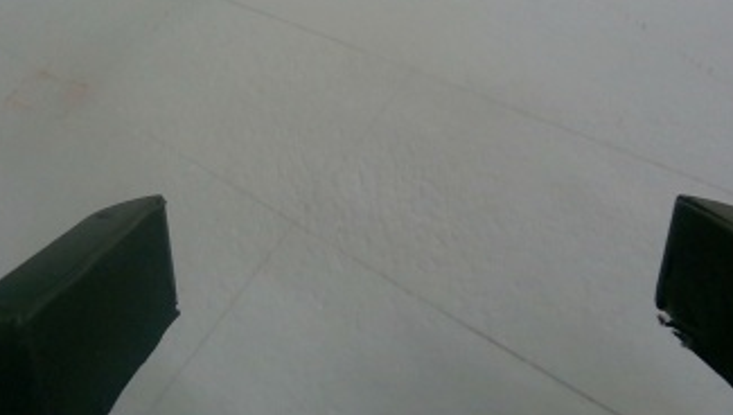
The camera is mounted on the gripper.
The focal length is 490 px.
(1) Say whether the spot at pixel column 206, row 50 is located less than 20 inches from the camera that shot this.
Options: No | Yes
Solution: Yes
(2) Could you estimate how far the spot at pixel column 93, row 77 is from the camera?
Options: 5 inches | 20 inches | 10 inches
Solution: 10 inches
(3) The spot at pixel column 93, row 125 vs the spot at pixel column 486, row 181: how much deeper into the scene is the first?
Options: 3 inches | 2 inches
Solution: 2 inches
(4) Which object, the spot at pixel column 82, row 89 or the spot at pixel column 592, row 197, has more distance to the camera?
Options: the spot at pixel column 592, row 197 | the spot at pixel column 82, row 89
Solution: the spot at pixel column 82, row 89
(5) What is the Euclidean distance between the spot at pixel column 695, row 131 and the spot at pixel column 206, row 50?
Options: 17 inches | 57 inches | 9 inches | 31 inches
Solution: 9 inches
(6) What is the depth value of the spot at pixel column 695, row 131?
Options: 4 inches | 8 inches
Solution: 8 inches
